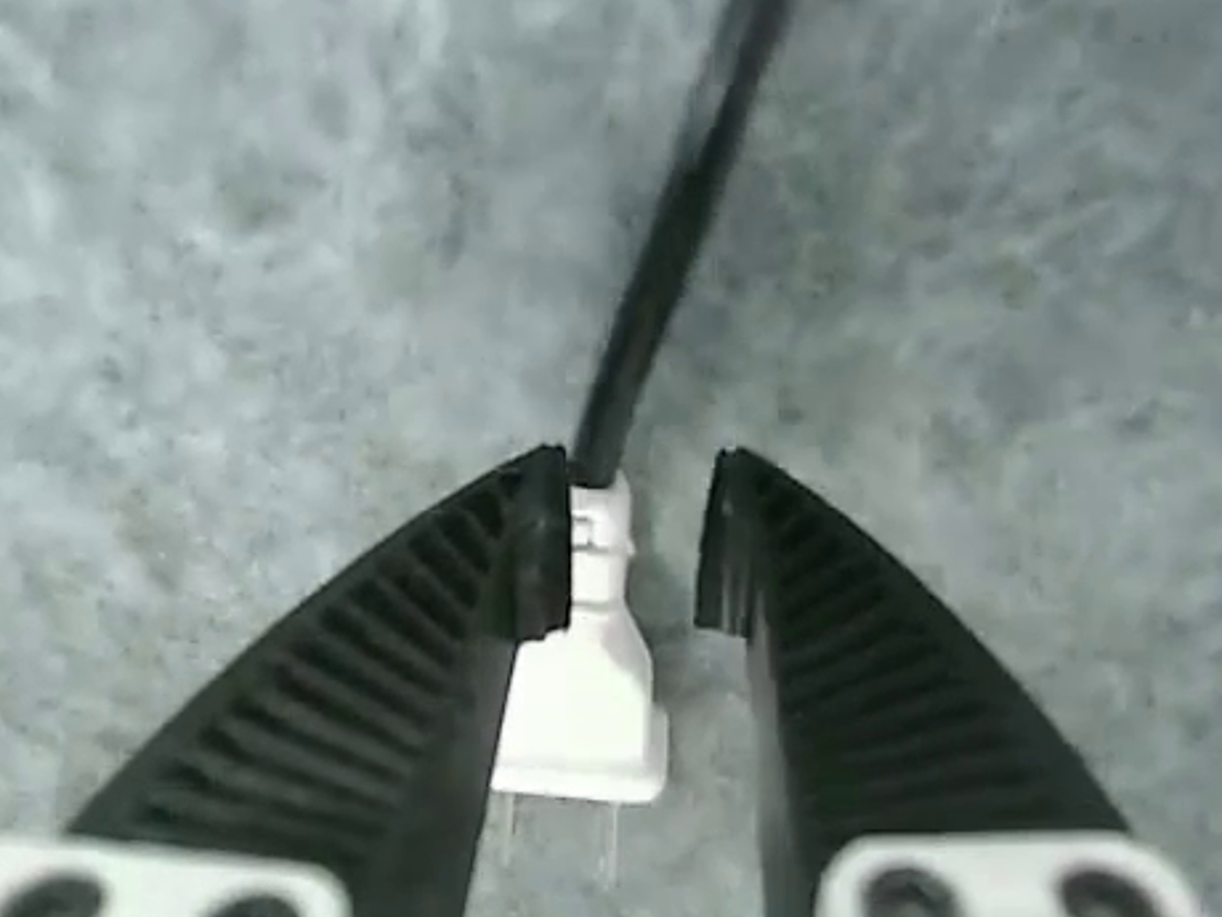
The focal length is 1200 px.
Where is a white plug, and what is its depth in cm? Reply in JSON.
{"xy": [577, 697], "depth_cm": 13.5}
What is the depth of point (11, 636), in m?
0.153
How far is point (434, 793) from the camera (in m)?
0.086
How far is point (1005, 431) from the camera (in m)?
0.138
